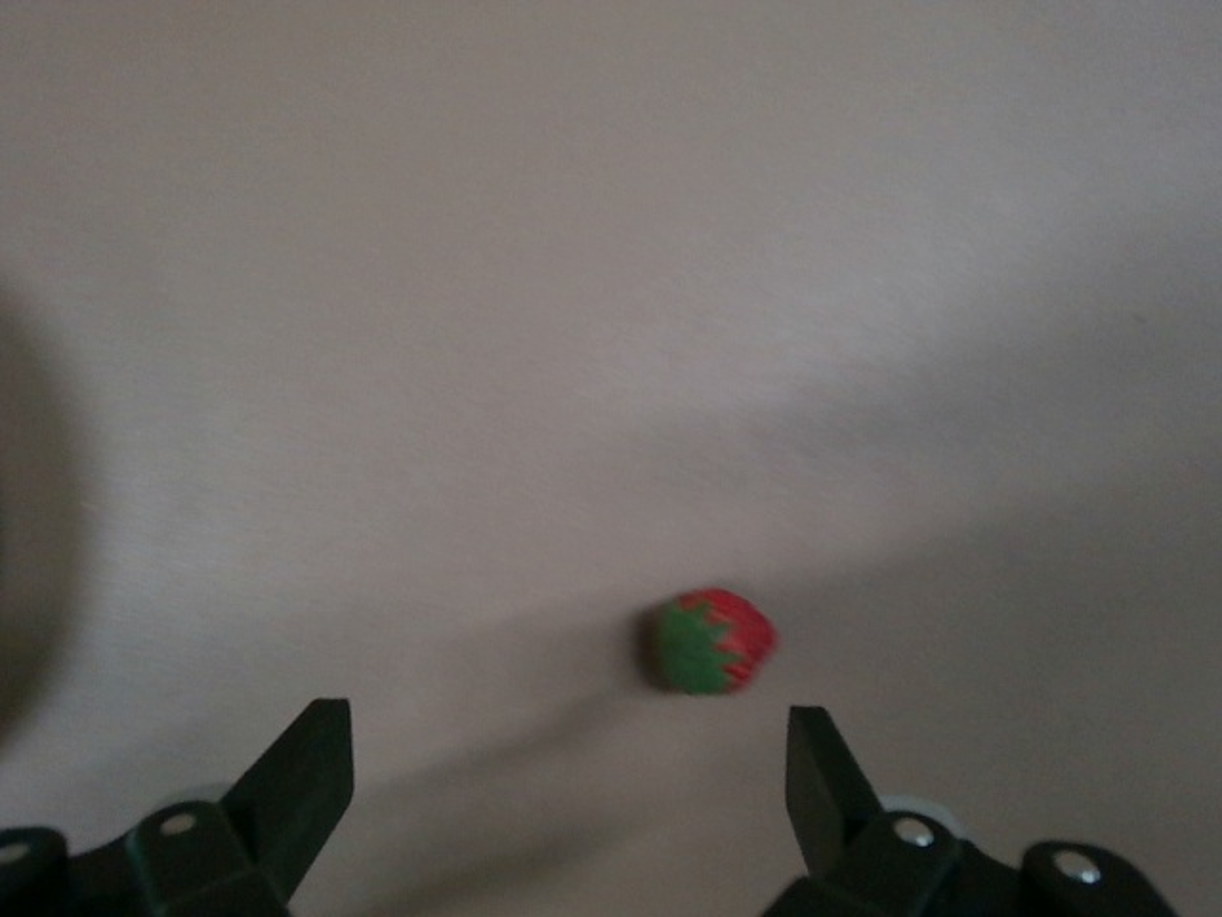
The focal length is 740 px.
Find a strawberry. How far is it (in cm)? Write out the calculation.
Location: (711, 635)
Endpoints: (653, 640), (776, 640)
Apparent size = 776 - 653 = 123 px
Actual size ≈ 3.7 cm
Distance = focal length · actual size / apparent size = 740 · 3.7 / 123 = 22.3 cm
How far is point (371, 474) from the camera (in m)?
0.223
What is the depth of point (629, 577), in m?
0.232
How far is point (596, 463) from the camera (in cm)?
23.3
